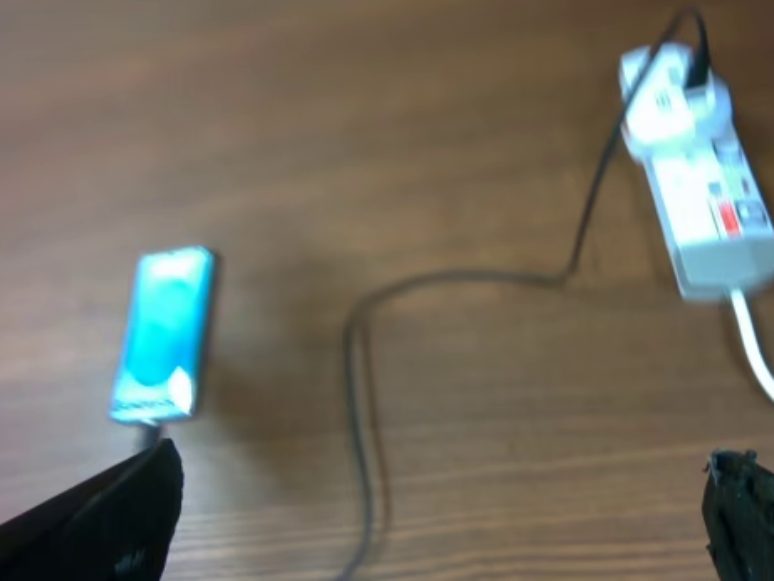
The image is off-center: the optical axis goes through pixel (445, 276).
What are the coordinates, in centimetres, of the white adapter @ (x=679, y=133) in a camera-centered frame with axes x right, y forward, z up?
=> [15.9, 36.7, 9.7]
Could you estimate the x, y, z coordinates of the phone relative to the camera? I'd like them in centimetres, and the axes are x right, y forward, z up.
=> [-22.2, 41.9, -8.0]
